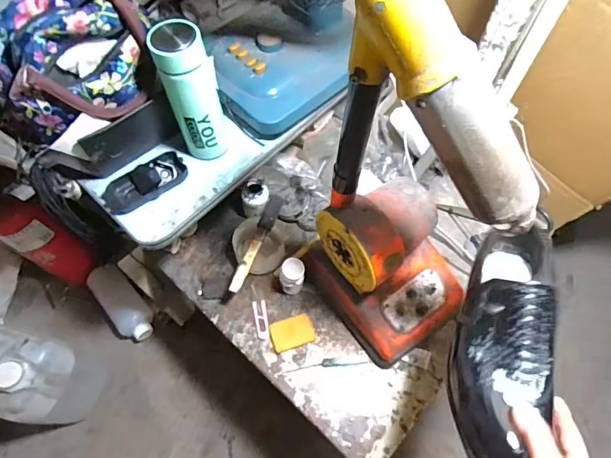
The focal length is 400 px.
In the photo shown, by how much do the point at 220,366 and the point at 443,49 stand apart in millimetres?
913

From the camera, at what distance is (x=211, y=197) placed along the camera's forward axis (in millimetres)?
594

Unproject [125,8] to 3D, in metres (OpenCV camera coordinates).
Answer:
(-0.208, -0.255, 0.466)

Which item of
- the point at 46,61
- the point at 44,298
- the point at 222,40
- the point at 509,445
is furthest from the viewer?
the point at 44,298

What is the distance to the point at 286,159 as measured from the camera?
2.448ft

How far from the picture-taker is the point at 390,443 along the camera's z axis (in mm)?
616

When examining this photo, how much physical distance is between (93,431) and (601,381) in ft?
4.08

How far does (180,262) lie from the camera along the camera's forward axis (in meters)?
0.75

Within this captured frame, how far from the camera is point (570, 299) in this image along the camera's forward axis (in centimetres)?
110.8

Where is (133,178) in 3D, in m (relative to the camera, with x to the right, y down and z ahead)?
(-0.246, -0.072, 0.577)

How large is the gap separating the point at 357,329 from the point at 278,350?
0.14 metres

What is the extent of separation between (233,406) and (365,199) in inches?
27.09

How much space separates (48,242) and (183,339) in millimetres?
388

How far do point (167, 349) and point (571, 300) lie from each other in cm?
109.1

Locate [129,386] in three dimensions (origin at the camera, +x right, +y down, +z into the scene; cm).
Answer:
(-43.4, 38.8, 99.5)

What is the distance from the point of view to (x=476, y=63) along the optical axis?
24.50 inches

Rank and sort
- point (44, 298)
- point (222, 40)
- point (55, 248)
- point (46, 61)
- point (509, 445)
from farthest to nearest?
1. point (44, 298)
2. point (55, 248)
3. point (222, 40)
4. point (46, 61)
5. point (509, 445)

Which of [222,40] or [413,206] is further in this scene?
[222,40]

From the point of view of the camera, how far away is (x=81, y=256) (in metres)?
1.00

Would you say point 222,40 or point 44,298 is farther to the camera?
point 44,298

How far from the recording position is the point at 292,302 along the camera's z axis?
0.71 m

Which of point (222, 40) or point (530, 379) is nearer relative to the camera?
point (530, 379)

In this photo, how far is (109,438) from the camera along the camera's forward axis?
0.95 meters
